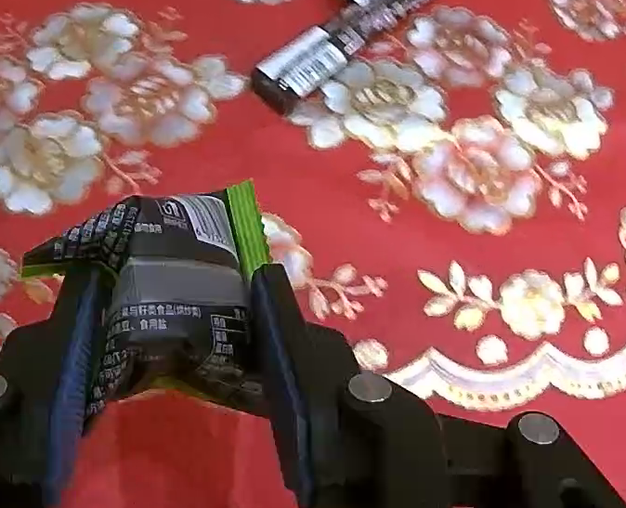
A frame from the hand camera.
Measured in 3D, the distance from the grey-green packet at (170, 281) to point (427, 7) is 10.6 in.
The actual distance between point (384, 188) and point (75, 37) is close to 7.5 in.
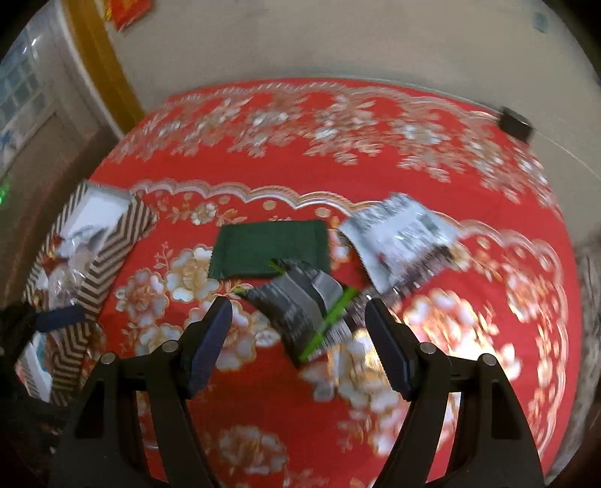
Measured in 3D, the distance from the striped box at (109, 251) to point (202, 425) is 7.0 in.
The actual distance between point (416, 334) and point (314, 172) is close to 6.7 in.
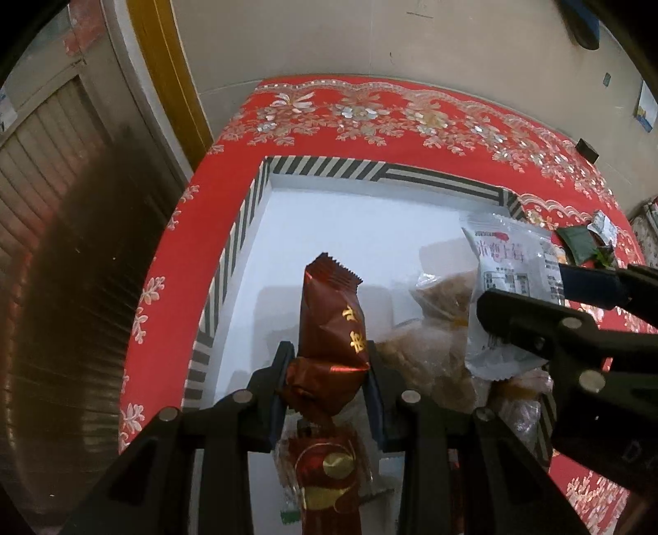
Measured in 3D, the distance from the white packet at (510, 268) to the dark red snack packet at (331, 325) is 3.3 in.
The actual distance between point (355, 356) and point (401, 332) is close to 1.8 in.
